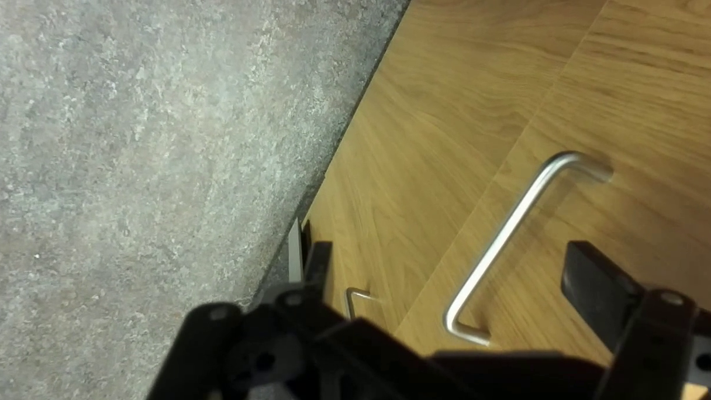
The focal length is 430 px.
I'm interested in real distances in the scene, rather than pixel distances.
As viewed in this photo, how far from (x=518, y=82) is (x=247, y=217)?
770mm

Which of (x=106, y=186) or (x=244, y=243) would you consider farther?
(x=244, y=243)

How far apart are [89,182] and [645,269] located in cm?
101.5

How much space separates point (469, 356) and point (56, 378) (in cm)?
133.5

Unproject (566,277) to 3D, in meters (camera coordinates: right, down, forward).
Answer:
(0.077, 0.028, 0.156)

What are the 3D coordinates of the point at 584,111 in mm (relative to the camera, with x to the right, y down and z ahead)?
(117, -45, 218)

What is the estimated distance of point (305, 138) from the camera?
948 millimetres

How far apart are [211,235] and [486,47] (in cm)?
78.3

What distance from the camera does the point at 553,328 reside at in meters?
0.190

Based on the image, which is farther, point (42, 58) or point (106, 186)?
point (106, 186)

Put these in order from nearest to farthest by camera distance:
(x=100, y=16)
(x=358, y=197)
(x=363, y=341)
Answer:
(x=363, y=341), (x=358, y=197), (x=100, y=16)

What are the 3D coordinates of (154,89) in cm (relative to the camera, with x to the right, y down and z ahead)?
(-40.0, -22.1, 86.3)

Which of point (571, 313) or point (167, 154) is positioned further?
point (167, 154)

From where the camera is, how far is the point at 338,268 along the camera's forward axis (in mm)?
602

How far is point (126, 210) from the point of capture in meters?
0.958

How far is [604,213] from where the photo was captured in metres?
0.187

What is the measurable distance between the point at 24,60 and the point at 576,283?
1.004 meters

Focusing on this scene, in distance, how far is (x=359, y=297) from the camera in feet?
1.531

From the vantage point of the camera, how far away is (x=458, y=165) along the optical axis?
40.0 centimetres

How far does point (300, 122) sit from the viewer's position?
93.1 cm

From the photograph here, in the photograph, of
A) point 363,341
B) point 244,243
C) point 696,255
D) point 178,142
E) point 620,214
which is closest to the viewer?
point 363,341

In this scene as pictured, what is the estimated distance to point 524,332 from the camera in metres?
0.204

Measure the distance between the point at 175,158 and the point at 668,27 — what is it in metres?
0.903
